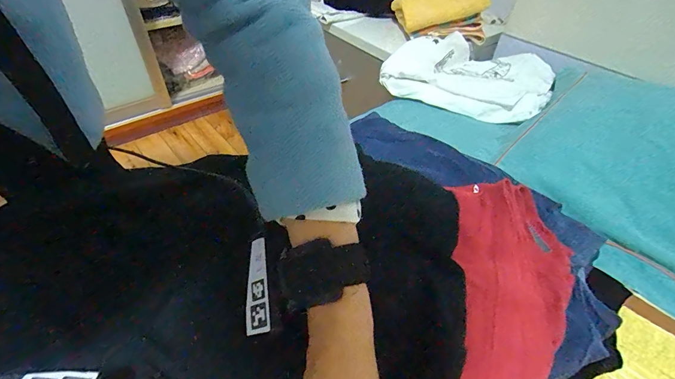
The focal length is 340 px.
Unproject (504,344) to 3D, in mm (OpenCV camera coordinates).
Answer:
(127, 118, 263)

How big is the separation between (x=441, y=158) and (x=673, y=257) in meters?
0.274

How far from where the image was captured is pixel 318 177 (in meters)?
0.225

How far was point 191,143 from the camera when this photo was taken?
1.346 meters

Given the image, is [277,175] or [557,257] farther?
[557,257]

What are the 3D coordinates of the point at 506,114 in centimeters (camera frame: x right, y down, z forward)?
(30.2, -13.4, 61.6)

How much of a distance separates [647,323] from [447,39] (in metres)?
0.634

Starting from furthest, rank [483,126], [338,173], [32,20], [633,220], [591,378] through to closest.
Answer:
[483,126], [633,220], [32,20], [591,378], [338,173]

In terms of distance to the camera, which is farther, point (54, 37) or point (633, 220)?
point (633, 220)

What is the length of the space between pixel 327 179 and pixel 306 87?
2.34 inches

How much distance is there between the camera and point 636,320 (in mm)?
340

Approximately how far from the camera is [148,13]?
3.967 ft

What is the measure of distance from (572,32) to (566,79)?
89 millimetres

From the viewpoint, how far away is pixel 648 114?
18.67 inches

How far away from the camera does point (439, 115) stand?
64.3 centimetres

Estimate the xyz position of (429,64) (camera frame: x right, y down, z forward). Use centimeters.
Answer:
(20.8, -28.2, 77.7)

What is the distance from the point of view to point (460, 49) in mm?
761

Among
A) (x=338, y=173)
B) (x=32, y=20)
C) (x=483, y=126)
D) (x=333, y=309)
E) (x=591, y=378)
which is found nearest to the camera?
(x=333, y=309)

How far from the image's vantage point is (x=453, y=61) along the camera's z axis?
2.520 ft

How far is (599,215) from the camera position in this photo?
43.5 cm

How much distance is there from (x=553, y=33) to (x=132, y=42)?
1223 millimetres

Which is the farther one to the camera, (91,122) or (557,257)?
(91,122)
